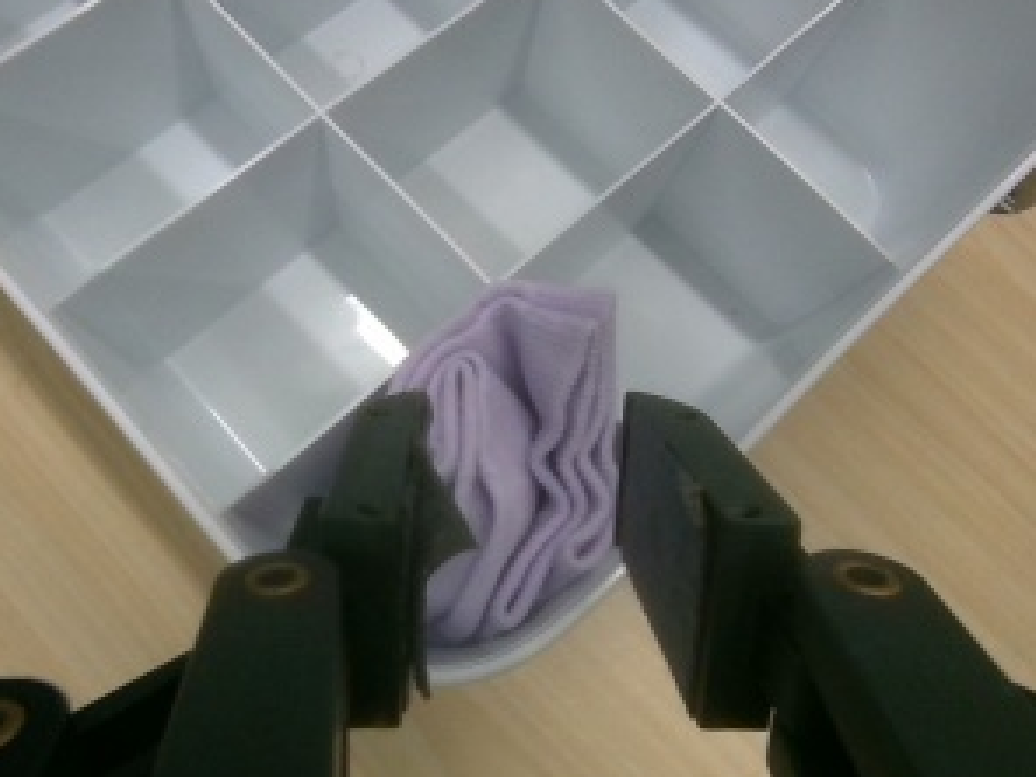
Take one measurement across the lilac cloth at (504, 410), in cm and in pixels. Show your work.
Physical span: about 7.1 cm
Edge pixels: (504, 285), (504, 628)
Span in the image = 628 - 285 = 343 px
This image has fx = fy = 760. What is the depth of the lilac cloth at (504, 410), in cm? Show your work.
Depth = focal length * physical span / span in the image = 760 * 7.1 / 343 = 15.7 cm
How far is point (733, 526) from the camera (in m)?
0.068
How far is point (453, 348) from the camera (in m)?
0.160
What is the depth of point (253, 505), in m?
0.161
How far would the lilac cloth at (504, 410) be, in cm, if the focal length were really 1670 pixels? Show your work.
Depth = focal length * physical span / span in the image = 1670 * 7.1 / 343 = 34.6 cm
